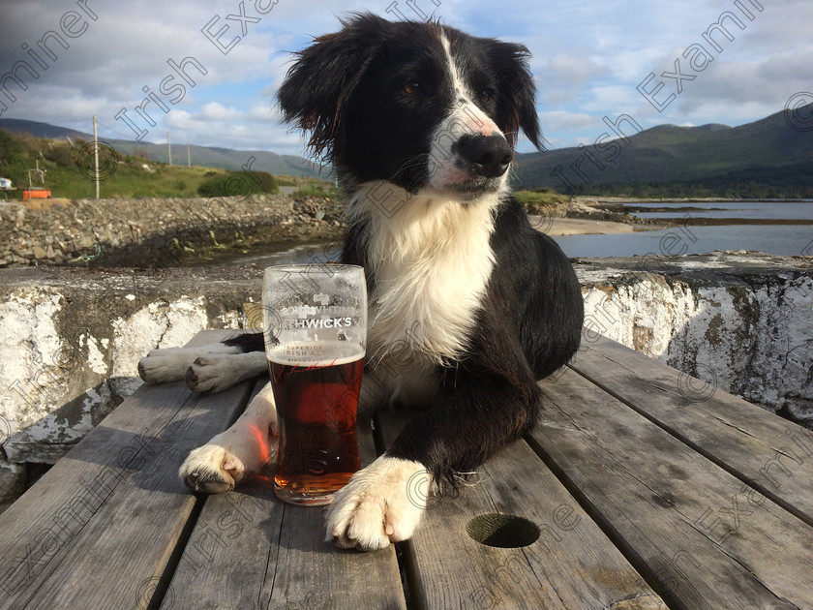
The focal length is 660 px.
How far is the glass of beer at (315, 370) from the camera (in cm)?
44.4
